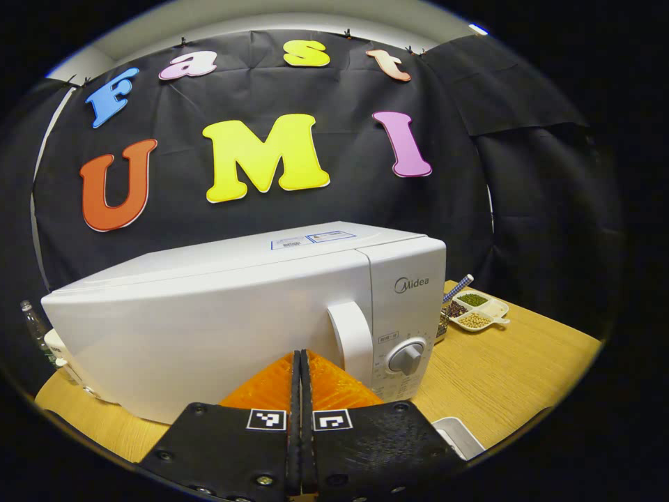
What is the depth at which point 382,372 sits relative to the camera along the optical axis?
6.60 inches

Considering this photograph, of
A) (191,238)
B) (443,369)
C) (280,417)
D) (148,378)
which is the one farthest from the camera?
(191,238)

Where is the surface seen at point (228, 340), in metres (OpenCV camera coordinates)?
(-0.068, 0.068, 0.124)

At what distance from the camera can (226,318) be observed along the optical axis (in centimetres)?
12.2

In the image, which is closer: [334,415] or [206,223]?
[334,415]

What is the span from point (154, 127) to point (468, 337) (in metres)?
0.97

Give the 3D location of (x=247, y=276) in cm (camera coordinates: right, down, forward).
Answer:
(-5.2, 1.7, 12.5)

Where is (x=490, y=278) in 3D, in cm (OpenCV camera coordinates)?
(60.0, 11.2, 68.7)

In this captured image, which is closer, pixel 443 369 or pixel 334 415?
pixel 334 415

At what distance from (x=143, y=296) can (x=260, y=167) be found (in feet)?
1.75

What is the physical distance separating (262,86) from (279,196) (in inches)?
17.70

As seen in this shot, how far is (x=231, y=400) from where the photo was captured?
0.07 m

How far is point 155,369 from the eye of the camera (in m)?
0.11

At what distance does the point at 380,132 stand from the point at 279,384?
763mm

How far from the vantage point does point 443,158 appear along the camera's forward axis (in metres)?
0.68

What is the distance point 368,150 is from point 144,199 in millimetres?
675

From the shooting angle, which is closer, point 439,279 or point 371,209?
point 439,279

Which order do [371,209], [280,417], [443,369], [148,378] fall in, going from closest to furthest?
1. [280,417]
2. [148,378]
3. [443,369]
4. [371,209]

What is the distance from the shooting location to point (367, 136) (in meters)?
0.62

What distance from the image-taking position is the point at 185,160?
1.507ft

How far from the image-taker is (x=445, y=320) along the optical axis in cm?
32.2

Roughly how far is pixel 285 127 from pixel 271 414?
699 mm

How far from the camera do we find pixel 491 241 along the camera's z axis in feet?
2.21
